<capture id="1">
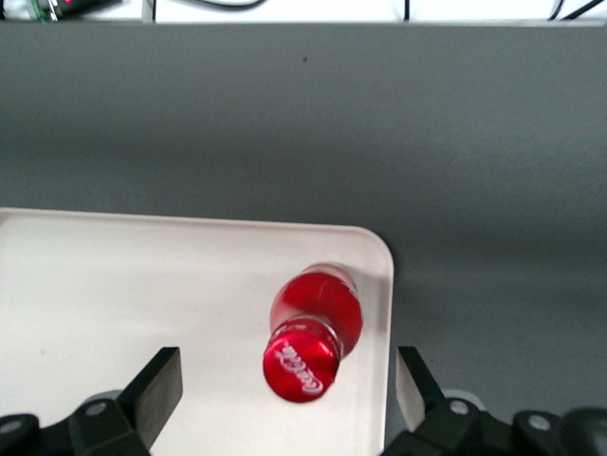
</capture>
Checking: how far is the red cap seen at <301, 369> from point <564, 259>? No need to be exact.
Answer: 0.27 m
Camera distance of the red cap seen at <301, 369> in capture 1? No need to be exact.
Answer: 0.15 m
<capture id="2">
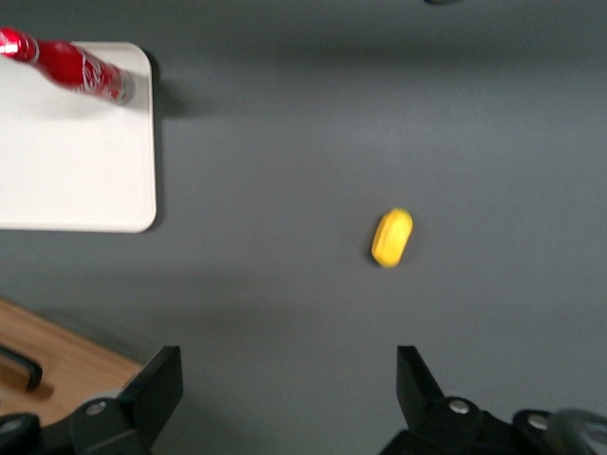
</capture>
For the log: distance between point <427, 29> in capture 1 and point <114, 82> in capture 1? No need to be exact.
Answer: 0.28 m
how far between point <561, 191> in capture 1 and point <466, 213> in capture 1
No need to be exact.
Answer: 0.08 m
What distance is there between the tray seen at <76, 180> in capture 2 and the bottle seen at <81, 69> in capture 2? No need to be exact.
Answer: 0.19 m
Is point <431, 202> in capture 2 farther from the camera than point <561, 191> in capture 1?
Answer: yes
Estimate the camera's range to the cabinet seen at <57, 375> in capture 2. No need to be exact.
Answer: 0.48 m
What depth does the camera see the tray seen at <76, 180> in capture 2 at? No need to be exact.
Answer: 0.54 m
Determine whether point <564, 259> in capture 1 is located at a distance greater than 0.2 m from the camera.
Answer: yes
